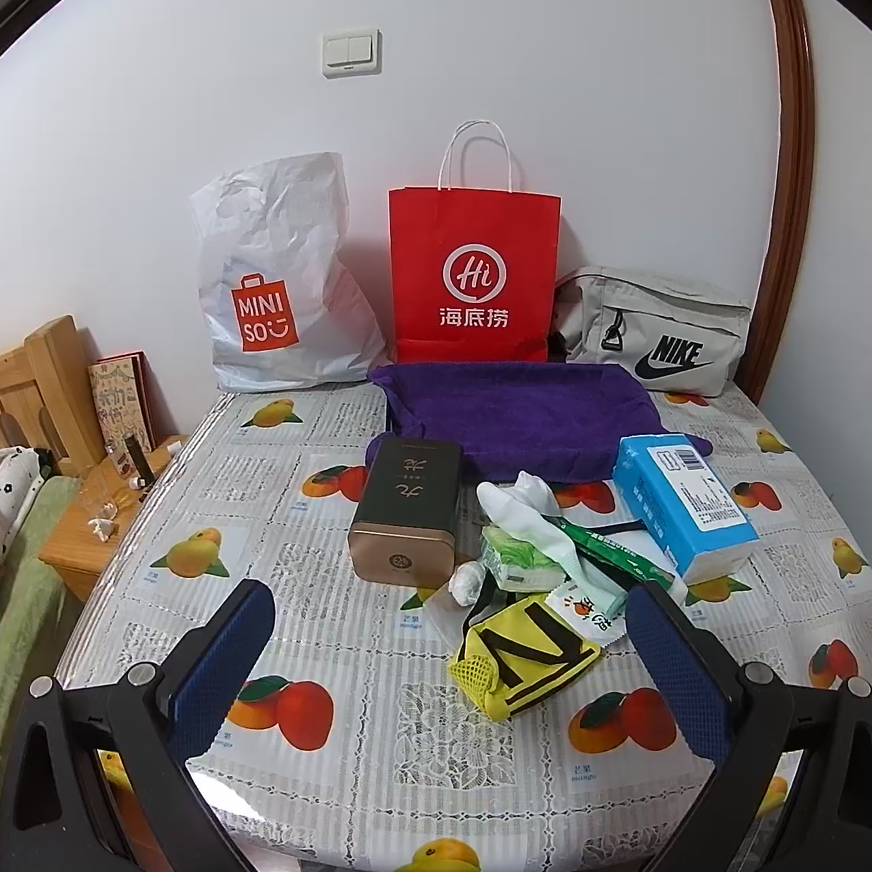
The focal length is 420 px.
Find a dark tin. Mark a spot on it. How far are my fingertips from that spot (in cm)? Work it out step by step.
Where the fingertips would meet: pixel (450, 573), depth ≈ 13.1 cm
Dark tin: pixel (406, 507), depth ≈ 32.2 cm
Ahead = object depth − fingertip depth = 32.2 − 13.1 = 19.1 cm
Right of the fingertips ≈ -3.4 cm
Down from the fingertips ≈ -0.1 cm
Straight-line distance = √(ahead² + right² + down²) = √(19.1² + (-3.4)² + (-0.1)²) = 19.4 cm
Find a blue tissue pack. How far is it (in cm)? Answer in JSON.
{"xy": [684, 502], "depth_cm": 33.7}
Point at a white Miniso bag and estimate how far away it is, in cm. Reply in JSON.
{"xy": [273, 296], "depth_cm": 45.5}
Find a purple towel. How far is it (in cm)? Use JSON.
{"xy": [519, 413], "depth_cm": 53.8}
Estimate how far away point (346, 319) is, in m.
0.521
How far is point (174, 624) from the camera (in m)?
0.282
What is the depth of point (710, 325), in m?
0.561
